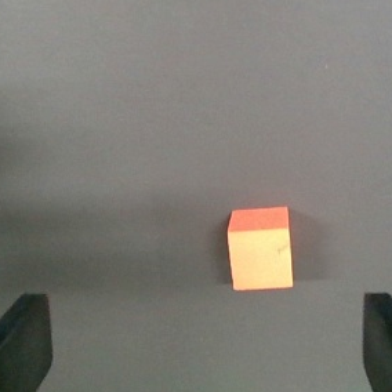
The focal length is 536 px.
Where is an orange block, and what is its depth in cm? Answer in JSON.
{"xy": [259, 249], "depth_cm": 52.5}
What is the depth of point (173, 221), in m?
0.589
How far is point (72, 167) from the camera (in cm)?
58.7
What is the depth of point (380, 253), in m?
0.577
